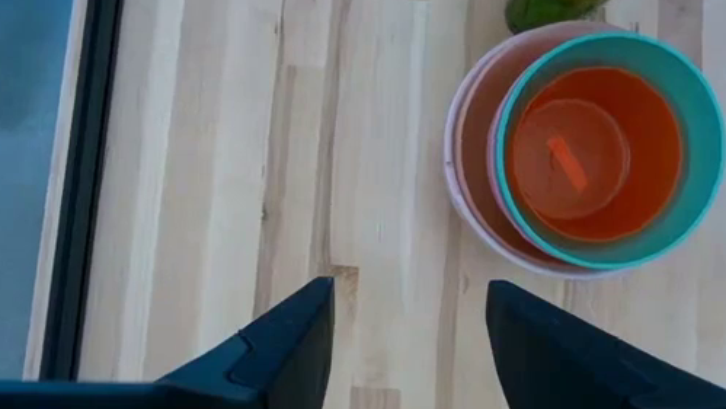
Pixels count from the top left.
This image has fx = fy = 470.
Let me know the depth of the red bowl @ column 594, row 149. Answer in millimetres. The depth is 373 millimetres.
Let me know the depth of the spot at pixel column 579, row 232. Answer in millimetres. The depth is 354 millimetres.
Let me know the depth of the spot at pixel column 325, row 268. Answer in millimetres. The depth is 403 millimetres.
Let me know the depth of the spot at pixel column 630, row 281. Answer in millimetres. The depth is 413 millimetres.
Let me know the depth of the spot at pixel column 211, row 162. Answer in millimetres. The depth is 409 millimetres.
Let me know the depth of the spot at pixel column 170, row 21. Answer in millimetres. The depth is 422 millimetres.
